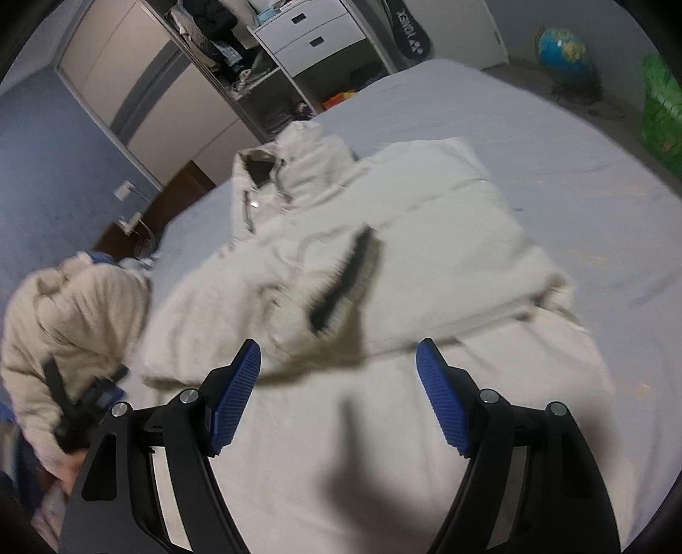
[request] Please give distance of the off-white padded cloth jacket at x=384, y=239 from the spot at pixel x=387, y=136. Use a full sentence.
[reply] The off-white padded cloth jacket at x=384, y=239 and the spot at pixel x=387, y=136 sit about 33.8 centimeters from each other.
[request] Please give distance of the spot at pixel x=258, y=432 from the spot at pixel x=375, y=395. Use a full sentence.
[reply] The spot at pixel x=258, y=432 and the spot at pixel x=375, y=395 sit about 11.2 centimeters from each other.
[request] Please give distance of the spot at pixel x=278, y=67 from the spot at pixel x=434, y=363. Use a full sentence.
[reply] The spot at pixel x=278, y=67 and the spot at pixel x=434, y=363 sit about 166.3 centimeters from each other.
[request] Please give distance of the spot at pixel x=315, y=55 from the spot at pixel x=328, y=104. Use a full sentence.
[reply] The spot at pixel x=315, y=55 and the spot at pixel x=328, y=104 sit about 40.6 centimeters from each other.
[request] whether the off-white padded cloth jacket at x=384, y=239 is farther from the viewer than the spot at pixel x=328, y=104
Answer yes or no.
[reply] No
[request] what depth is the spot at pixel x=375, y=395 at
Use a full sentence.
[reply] In this image, the depth of the spot at pixel x=375, y=395 is roughly 15.4 centimeters.
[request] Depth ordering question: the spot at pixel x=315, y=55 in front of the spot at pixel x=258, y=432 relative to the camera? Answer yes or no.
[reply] No
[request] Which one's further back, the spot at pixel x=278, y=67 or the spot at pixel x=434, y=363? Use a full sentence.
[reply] Between the spot at pixel x=278, y=67 and the spot at pixel x=434, y=363, the object deeper in the scene is the spot at pixel x=278, y=67.
